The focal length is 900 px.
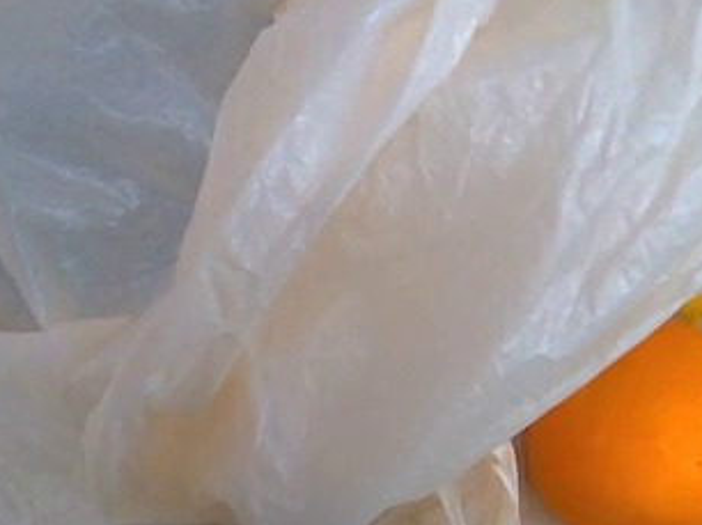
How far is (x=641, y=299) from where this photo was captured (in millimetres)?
118

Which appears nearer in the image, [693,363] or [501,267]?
[501,267]

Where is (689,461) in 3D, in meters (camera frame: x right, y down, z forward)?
(0.099, 0.058, 0.258)

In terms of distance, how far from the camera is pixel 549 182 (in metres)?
0.115

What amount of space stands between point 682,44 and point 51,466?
146 millimetres

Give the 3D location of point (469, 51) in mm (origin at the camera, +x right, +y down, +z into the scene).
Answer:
(15, -26, 118)

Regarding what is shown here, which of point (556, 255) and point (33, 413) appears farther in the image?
point (33, 413)

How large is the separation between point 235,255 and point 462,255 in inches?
1.11

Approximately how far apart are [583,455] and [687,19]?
6.72 inches

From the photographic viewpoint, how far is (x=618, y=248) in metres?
0.117

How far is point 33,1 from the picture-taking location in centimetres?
22.8

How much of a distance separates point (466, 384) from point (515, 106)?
0.035 meters

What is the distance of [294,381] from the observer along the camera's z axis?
0.361 feet

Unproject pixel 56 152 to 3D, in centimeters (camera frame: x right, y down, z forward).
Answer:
(-7.1, -2.6, 21.9)

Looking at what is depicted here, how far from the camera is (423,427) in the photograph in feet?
0.353

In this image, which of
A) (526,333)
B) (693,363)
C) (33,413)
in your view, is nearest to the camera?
(526,333)

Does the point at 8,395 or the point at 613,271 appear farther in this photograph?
the point at 8,395

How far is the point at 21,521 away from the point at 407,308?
12.2 cm

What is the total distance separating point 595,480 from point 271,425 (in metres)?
0.183

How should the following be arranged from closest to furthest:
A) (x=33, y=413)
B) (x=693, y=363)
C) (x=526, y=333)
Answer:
(x=526, y=333)
(x=33, y=413)
(x=693, y=363)

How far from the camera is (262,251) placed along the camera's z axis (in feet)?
0.367

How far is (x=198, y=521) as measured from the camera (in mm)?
109

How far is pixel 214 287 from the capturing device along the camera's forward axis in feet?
0.364
